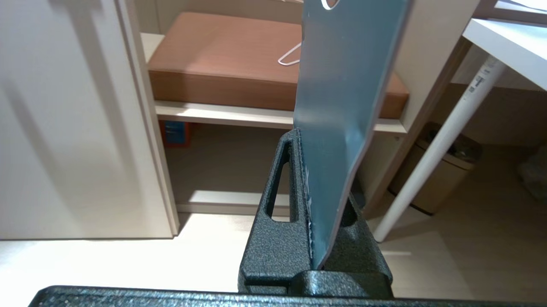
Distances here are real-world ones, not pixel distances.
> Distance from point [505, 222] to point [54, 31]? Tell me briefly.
Estimated: 1533 millimeters.
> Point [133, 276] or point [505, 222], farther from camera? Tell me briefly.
Point [505, 222], I'd say.
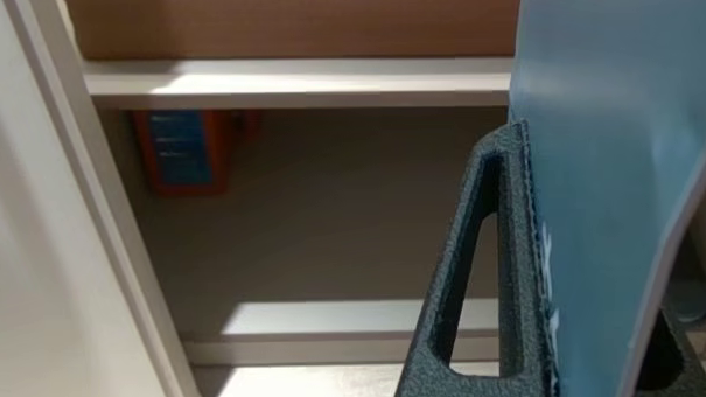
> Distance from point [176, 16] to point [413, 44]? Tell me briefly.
Estimated: 224 millimeters.
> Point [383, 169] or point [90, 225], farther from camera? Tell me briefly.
Point [383, 169], I'd say.
